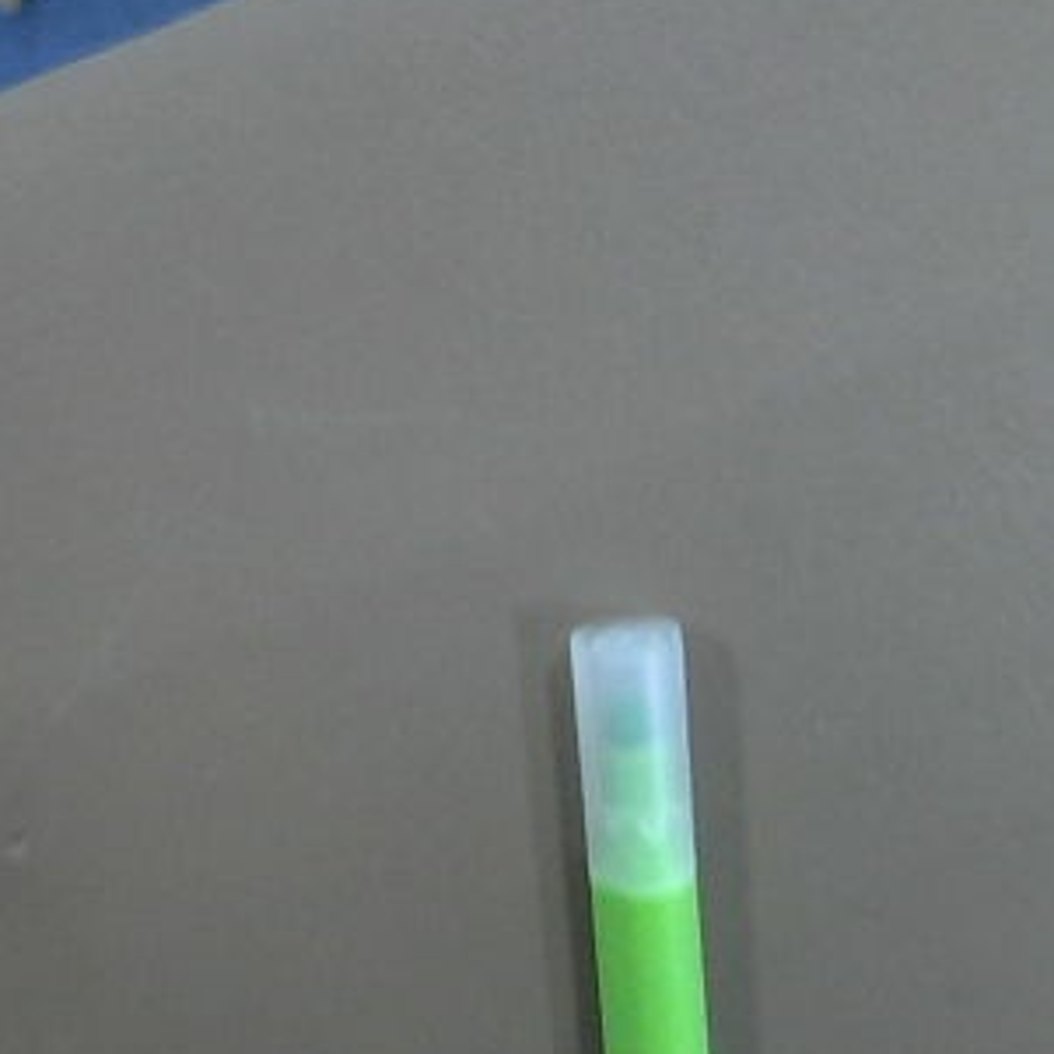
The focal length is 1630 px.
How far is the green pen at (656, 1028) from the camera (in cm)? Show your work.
True size ≈ 1.5 cm
Edges: (603, 1032), (704, 1025)
Size in the image = √((704 - 603)² + (1032 - 1025)²) = 101 px
Distance from the camera = focal length · true size / size in the image = 1630 · 1.5 / 101 = 24.2 cm
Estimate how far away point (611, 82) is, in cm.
21.2
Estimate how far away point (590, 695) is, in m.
0.227
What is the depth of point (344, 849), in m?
0.233
